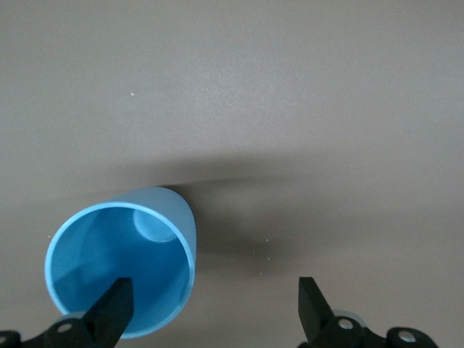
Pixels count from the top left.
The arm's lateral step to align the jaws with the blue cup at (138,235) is 7.7 centimeters to the left.
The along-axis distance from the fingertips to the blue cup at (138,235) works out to 8.9 centimeters.
